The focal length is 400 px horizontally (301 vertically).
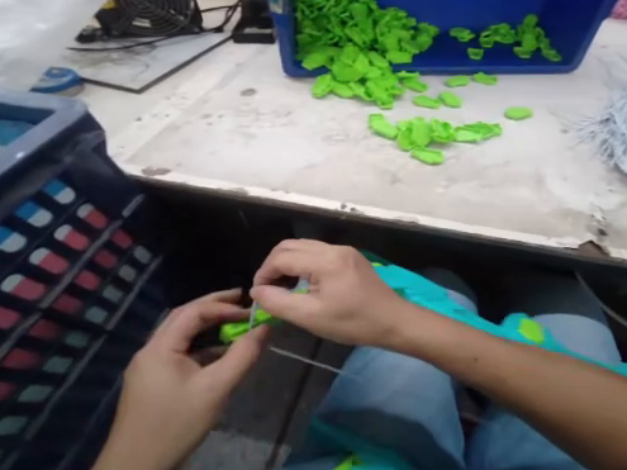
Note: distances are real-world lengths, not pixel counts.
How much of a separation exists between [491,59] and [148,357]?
64.7 cm

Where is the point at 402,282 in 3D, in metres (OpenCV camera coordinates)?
(0.096, 0.062, 0.439)

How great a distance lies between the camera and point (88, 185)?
415 millimetres

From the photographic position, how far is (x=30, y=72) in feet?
1.74

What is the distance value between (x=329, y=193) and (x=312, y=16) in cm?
39.9

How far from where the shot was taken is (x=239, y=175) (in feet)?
1.54

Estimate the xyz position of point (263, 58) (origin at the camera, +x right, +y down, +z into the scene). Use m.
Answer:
(-0.081, -0.364, 0.593)

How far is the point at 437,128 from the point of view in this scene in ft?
1.49

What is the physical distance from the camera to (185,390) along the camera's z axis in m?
0.29

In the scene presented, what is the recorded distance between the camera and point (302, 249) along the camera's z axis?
30.6 cm

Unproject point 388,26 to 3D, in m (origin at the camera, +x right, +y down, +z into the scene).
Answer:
(0.112, -0.424, 0.540)

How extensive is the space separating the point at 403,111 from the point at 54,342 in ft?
1.61

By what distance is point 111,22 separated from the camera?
24.16 inches

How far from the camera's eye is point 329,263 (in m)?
0.28

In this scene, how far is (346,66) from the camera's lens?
0.52 metres
